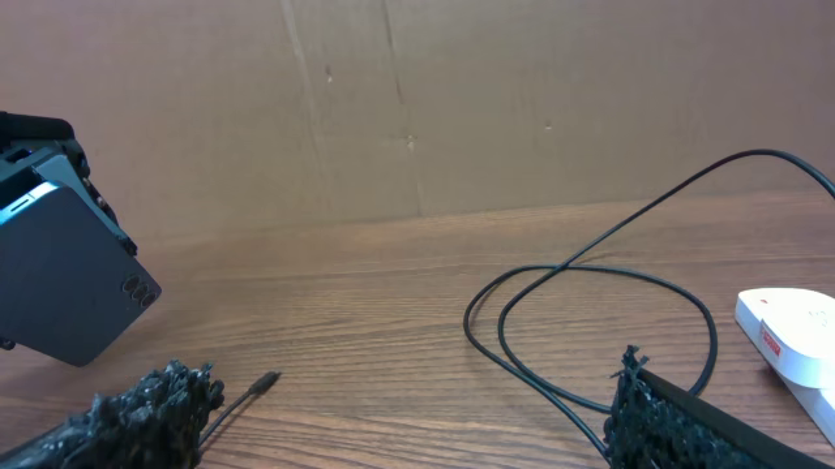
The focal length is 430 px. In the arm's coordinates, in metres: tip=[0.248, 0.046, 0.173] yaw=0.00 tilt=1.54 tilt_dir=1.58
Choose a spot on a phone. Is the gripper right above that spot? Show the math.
Phone: at (65, 282)
Spot straight below the gripper: below the image
Gap right in the image ≈ -0.216 m
Gap up in the image ≈ 0.140 m
Image right, in the arm's axes = (cos(yaw), sin(yaw)) = (cos(0.00), sin(0.00)) = (1.000, 0.000)
Image up, in the arm's axes = (-sin(yaw), cos(yaw)) = (0.000, 1.000)
Move = gap right × image right + gap up × image up = -0.216 × (1.000, 0.000) + 0.140 × (0.000, 1.000) = (-0.216, 0.140) m
New position = tip + move = (0.248, 0.046) + (-0.216, 0.140) = (0.032, 0.186) m
Distance to move = √((-0.216)² + 0.140²) = 0.257 m
Lined up (within 0.02 m)? 0.257 ≥ 0.02, so no
